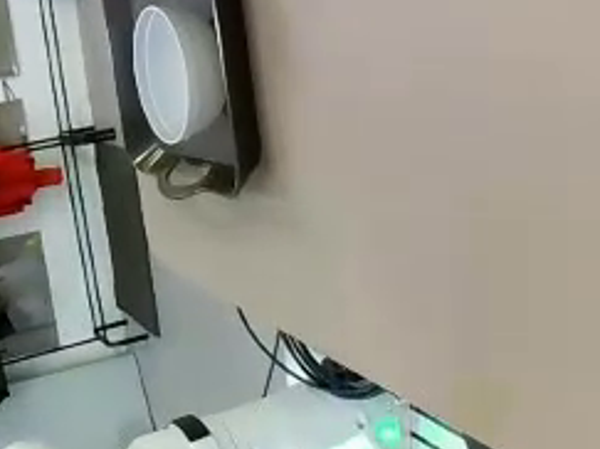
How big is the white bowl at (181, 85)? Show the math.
Real size ≈ 10.8 cm
Edge pixels: (168, 8), (188, 140)
Size in the image = √((188 − 168)² + (140 − 8)²) = 134 px
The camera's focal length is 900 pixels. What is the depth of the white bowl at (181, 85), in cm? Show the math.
Distance = focal length × real size ÷ size in the image = 900 × 10.8 ÷ 134 = 72.5 cm
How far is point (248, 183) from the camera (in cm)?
73.7
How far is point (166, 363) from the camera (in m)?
5.027
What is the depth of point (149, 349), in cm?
532.5
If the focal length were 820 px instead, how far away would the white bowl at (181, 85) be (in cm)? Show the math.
Distance = focal length × real size ÷ size in the image = 820 × 10.8 ÷ 134 = 66.1 cm
